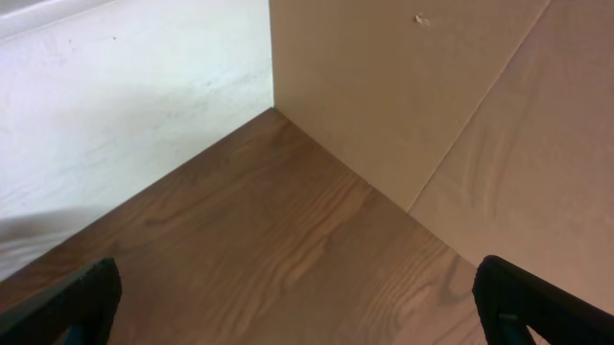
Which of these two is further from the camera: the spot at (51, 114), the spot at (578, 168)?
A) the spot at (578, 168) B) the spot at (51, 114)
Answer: B
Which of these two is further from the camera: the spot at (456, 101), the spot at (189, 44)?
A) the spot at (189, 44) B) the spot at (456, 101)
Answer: A
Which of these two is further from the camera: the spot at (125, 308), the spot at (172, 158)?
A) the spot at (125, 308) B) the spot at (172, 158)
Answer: B
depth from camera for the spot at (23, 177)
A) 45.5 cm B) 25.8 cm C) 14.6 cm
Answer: A
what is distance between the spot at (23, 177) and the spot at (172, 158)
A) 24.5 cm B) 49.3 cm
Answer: A
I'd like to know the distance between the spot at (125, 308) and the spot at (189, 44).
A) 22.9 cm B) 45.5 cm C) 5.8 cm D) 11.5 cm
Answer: B
